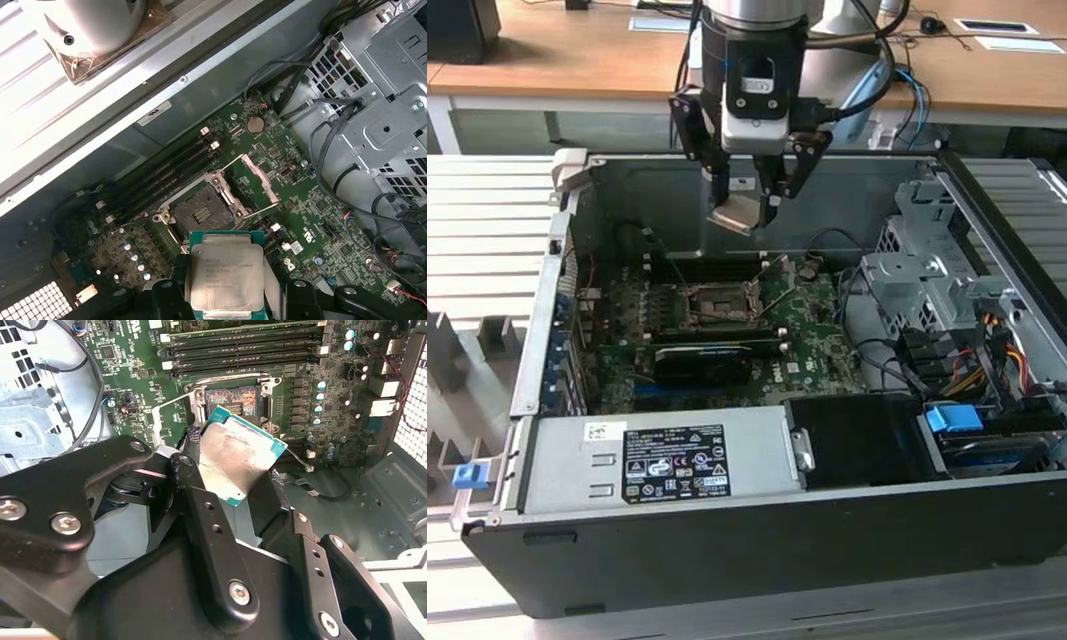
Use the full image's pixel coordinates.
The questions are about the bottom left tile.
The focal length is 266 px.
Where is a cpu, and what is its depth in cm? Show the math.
Location: (236, 457)
Endpoints: (200, 439), (260, 474)
Span in the image = √((260 − 200)² + (474 − 439)²) = 69 px
Real span ≈ 3.8 cm
Distance = focal length × real span / span in the image = 266 × 3.8 / 69 = 14.6 cm
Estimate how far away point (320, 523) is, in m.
0.27
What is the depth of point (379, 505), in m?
0.26
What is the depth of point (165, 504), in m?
0.11
